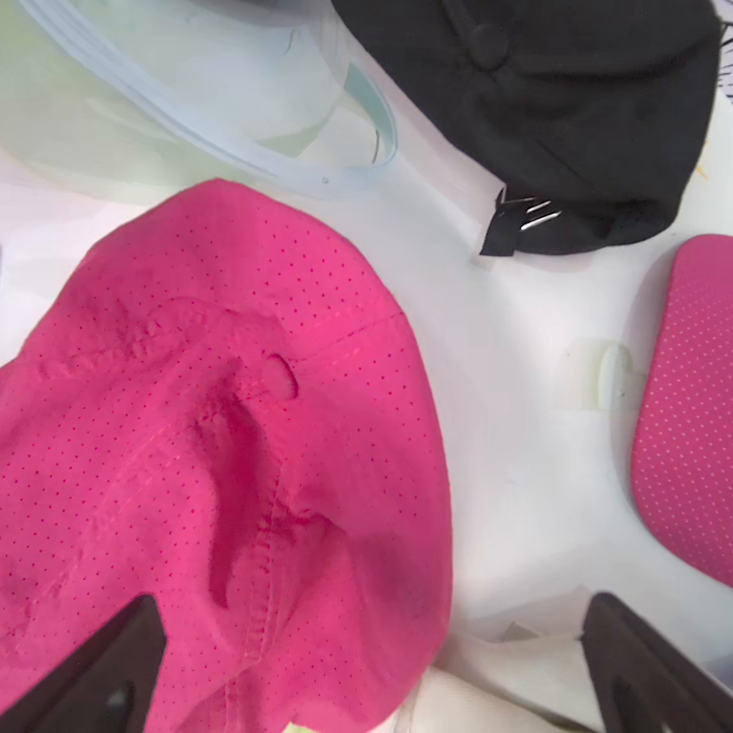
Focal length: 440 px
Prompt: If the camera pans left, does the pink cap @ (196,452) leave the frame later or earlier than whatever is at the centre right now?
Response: Later.

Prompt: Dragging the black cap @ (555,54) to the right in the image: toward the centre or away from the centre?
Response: Away from the centre.

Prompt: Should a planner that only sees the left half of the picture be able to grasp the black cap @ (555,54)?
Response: No.

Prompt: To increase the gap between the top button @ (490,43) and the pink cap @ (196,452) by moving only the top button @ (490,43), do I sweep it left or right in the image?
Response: Right.

